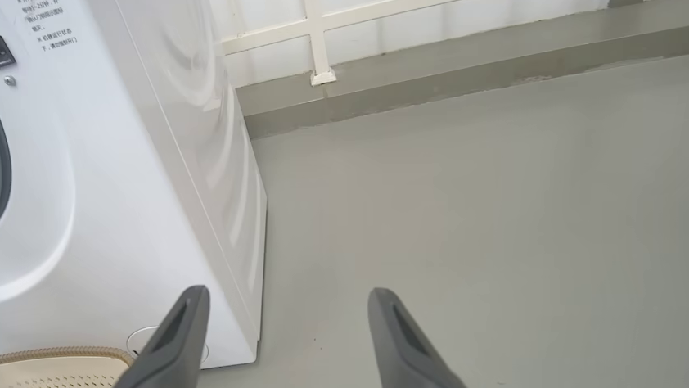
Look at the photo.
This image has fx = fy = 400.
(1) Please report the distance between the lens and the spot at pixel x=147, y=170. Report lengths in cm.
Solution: Approximately 33.9 cm
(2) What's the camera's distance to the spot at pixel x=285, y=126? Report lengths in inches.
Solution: Approximately 43.7 in
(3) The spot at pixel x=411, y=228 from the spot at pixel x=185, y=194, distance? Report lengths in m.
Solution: Approximately 0.441 m
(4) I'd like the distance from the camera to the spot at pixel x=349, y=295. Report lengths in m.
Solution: Approximately 0.618 m
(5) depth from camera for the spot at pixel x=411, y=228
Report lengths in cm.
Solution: Approximately 72.4 cm
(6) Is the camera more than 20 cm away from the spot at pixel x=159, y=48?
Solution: Yes
